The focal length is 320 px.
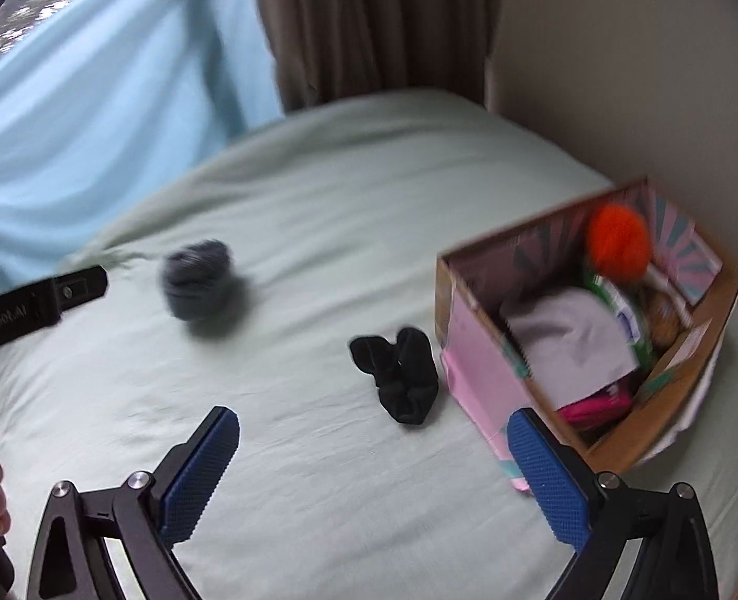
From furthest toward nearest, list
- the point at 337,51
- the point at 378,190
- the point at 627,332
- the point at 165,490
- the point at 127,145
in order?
the point at 127,145
the point at 337,51
the point at 378,190
the point at 627,332
the point at 165,490

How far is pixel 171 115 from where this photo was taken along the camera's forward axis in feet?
1.944

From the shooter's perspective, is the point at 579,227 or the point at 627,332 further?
the point at 579,227

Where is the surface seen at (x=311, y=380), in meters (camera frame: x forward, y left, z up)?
(0.264, 0.049, -0.068)

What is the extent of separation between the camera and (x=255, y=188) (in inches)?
17.71

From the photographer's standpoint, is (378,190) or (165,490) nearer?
(165,490)

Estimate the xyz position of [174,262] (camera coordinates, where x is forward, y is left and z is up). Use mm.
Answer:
(272, 190, 39)

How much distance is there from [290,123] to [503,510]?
0.620m

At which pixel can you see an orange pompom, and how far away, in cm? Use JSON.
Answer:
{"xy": [619, 242], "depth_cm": 20.3}

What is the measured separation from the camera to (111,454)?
0.224 meters

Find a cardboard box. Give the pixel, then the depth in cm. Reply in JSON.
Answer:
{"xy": [475, 360], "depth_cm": 19.4}

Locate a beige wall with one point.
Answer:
(632, 67)

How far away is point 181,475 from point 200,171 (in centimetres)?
52.4

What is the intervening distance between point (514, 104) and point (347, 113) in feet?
1.487

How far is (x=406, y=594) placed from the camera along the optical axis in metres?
0.149

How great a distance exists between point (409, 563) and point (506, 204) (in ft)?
1.315

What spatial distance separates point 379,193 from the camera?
0.408 m

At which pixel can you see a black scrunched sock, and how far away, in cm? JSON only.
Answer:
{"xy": [401, 373], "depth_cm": 23.9}

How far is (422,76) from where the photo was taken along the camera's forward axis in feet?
2.230

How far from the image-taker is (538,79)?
539mm

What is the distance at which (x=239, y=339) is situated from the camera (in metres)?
0.296

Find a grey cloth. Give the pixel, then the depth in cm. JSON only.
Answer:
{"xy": [572, 342], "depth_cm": 20.0}
